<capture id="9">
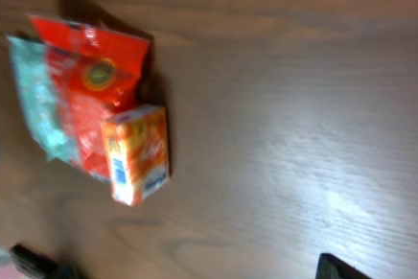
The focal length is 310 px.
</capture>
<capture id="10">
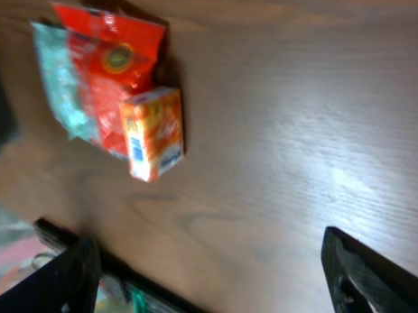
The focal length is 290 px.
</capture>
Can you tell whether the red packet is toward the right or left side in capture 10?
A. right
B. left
B
